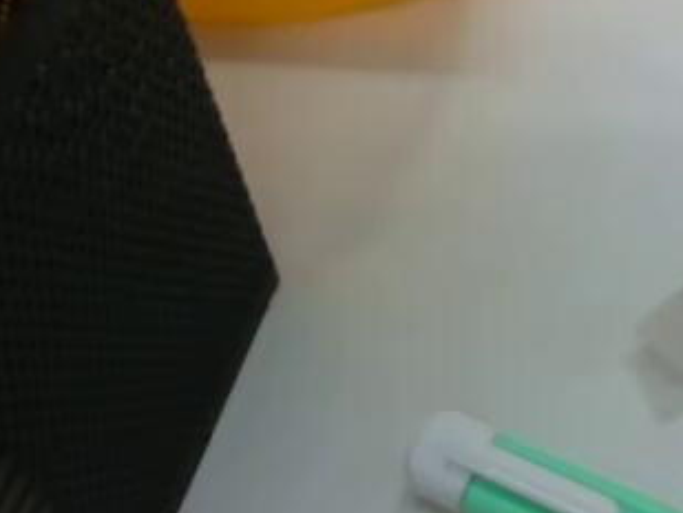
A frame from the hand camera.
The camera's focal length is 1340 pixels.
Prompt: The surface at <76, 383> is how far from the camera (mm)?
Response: 201 millimetres

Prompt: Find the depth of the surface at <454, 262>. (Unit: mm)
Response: 268 millimetres

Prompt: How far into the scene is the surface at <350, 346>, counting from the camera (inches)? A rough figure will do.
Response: 10 inches

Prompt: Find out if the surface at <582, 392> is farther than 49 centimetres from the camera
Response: no

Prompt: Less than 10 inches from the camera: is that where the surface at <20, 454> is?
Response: yes

